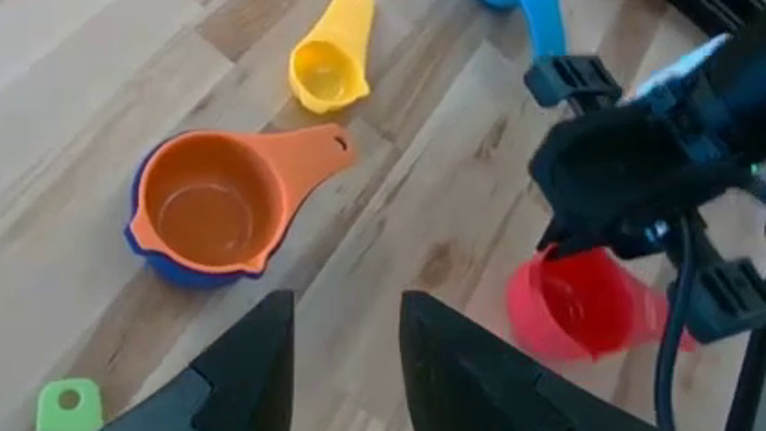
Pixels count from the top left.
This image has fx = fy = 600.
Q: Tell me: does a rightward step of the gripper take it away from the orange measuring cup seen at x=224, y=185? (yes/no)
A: Yes
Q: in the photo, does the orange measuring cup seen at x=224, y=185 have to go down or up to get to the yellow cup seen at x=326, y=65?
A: up
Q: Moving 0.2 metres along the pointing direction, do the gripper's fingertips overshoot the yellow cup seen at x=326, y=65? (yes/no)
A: No
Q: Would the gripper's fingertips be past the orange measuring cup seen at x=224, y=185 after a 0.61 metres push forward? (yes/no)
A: Yes
